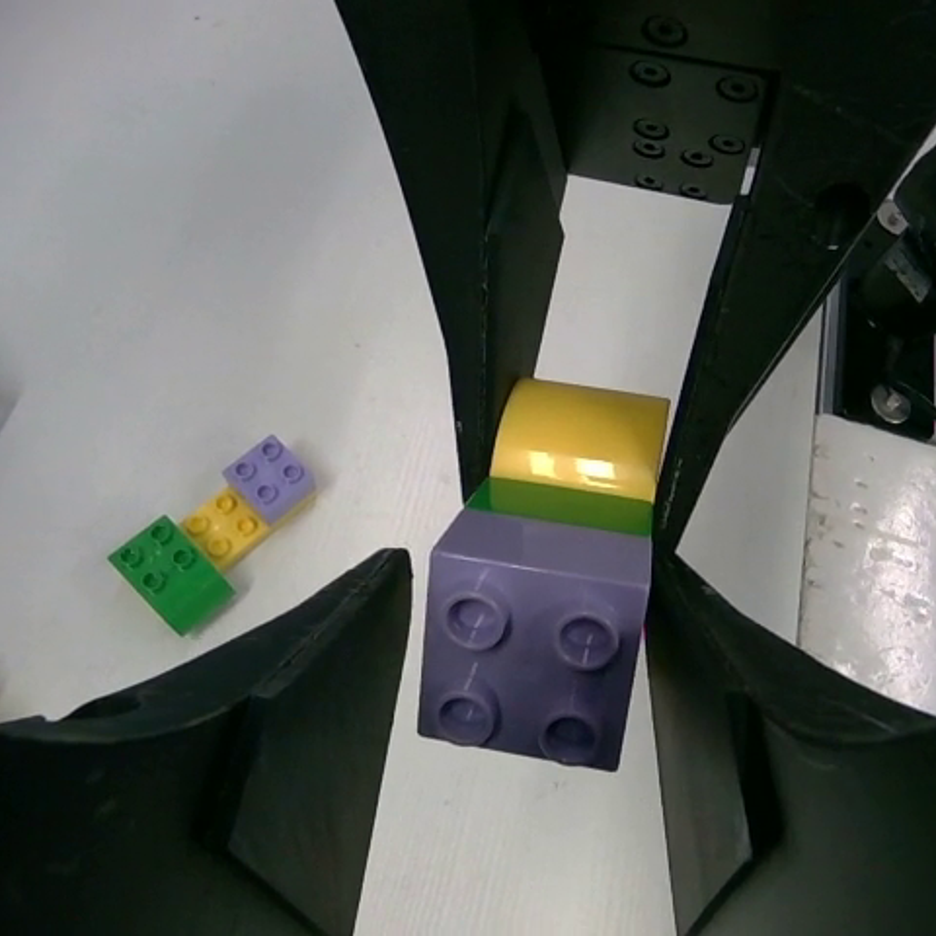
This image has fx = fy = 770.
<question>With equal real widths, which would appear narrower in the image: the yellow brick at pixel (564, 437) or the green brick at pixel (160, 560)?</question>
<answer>the green brick</answer>
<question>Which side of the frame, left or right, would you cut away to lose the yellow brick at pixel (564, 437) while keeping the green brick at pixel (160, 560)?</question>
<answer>right</answer>
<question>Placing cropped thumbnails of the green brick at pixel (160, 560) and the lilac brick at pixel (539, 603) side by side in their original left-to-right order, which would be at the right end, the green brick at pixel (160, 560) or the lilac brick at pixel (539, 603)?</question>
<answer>the lilac brick</answer>
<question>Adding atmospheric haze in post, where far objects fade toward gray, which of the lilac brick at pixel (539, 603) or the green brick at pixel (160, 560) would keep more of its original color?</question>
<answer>the lilac brick</answer>
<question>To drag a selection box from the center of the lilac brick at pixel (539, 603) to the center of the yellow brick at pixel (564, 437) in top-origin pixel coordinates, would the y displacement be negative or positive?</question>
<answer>negative</answer>
